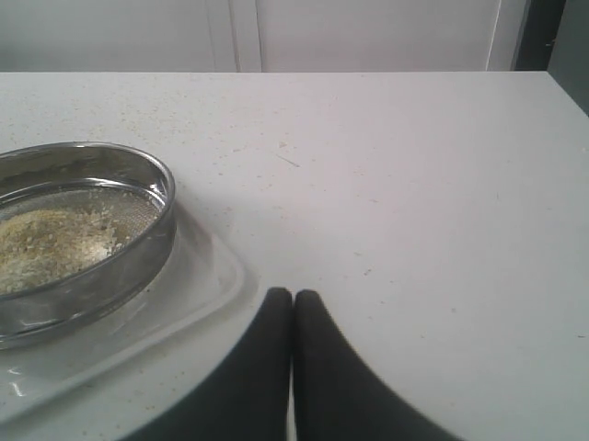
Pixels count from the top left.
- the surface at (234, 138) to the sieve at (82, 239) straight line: 23.3 cm.
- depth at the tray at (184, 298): 34.6 cm.
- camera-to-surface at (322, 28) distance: 89.8 cm.
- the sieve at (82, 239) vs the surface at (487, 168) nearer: The sieve at (82, 239).
